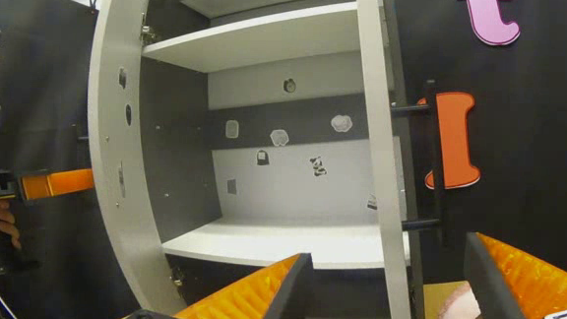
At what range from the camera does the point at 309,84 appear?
2.522 ft

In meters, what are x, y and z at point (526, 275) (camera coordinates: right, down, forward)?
(0.084, 0.054, 0.084)

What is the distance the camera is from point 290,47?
2.096ft

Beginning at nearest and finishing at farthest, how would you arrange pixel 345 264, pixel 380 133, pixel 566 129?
1. pixel 380 133
2. pixel 345 264
3. pixel 566 129

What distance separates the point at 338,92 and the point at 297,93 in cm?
10.5

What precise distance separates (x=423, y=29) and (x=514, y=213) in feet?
2.290

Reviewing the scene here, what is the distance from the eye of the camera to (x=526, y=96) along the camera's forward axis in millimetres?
674

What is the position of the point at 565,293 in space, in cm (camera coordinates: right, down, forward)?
(8.6, 5.7, 6.4)

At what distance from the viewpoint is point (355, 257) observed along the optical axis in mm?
493

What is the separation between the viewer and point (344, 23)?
476 millimetres

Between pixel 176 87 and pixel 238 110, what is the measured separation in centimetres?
19.3

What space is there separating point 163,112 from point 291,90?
0.326 metres

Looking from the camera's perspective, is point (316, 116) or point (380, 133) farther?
point (316, 116)

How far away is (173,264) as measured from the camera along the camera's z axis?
0.621 m

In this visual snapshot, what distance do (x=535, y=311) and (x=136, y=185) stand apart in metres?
0.602

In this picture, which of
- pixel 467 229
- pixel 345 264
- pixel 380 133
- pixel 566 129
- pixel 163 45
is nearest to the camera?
pixel 380 133

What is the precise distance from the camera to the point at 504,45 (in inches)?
26.66

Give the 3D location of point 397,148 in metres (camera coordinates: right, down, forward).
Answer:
(0.158, -0.016, 0.419)

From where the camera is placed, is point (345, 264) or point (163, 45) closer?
point (345, 264)

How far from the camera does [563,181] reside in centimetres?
63.6

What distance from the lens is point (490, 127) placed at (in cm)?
74.0

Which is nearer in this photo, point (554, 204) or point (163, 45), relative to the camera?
point (163, 45)

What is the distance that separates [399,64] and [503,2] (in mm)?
647
